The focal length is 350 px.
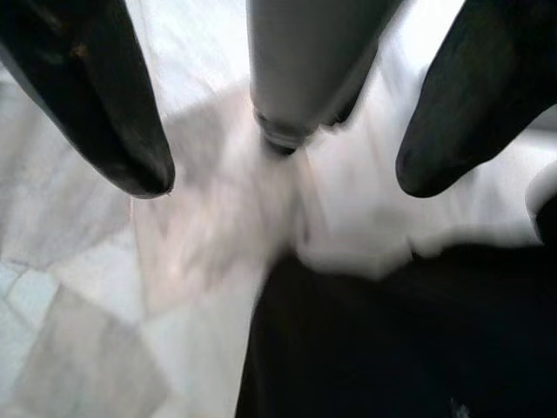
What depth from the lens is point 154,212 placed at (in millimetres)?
601

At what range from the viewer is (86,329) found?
0.614 metres

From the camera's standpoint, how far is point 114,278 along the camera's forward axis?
1.994ft

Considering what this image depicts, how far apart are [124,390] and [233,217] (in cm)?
37.4

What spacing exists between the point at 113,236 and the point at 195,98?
27.5 centimetres

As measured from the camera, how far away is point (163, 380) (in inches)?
24.69

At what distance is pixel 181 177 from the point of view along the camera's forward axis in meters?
0.599

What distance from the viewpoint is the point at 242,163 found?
1.971ft

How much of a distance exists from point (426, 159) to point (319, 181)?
52.3cm

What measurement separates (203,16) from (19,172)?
408mm

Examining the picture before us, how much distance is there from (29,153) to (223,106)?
1.114 ft

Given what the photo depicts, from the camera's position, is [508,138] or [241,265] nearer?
[508,138]

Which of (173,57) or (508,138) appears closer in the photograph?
(508,138)

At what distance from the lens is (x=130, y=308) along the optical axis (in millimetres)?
614

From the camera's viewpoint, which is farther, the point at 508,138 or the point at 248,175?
the point at 248,175

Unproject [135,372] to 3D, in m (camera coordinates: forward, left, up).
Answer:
(0.624, 0.259, -0.283)

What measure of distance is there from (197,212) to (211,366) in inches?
10.95

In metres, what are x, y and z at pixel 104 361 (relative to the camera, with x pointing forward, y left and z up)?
(0.621, 0.314, -0.262)

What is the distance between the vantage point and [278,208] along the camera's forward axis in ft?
1.997

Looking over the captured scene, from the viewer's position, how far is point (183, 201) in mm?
602

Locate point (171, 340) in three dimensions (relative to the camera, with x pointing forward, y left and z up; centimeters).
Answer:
(62.1, 19.3, -22.3)
